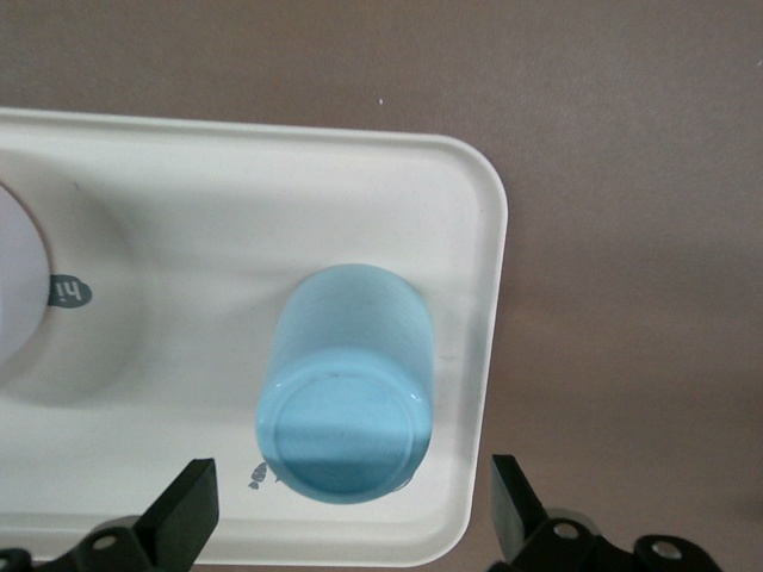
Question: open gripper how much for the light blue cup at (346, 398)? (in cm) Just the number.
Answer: 5.4

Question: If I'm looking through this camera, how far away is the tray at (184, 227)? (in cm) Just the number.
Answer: 20.6

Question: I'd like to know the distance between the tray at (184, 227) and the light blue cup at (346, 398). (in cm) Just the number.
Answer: 12.0

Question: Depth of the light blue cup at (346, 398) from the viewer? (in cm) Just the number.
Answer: 13.8

